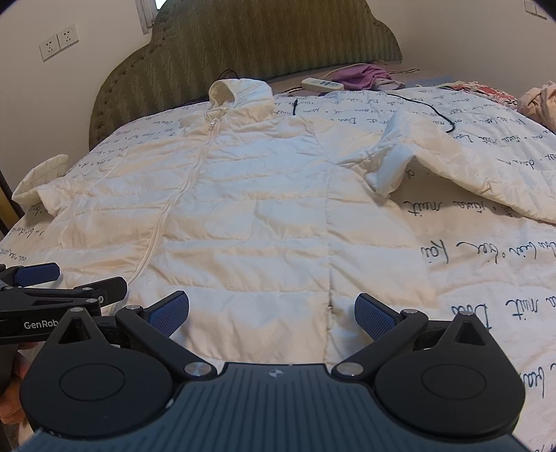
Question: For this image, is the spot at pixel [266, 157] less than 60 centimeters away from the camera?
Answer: Yes.

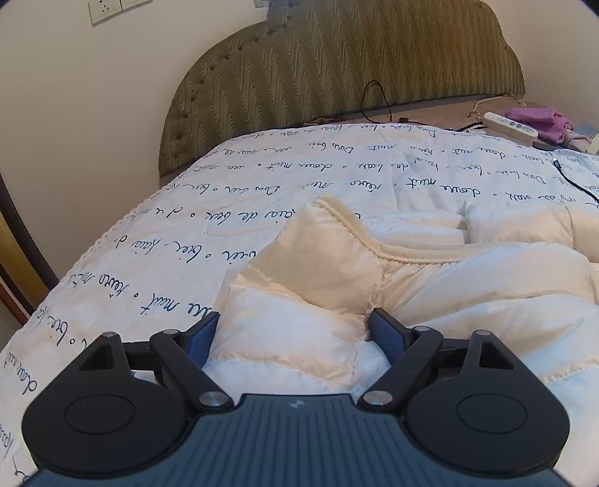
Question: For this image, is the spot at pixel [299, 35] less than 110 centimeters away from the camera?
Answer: Yes.

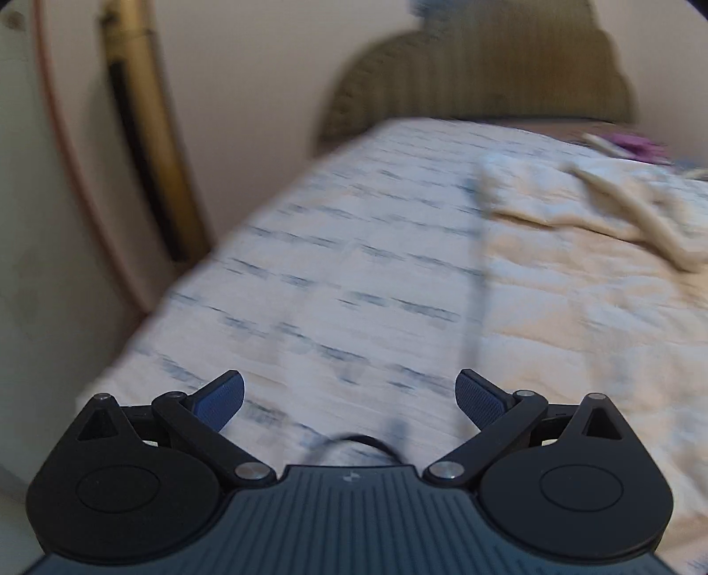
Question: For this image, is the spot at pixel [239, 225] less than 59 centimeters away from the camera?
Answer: No.

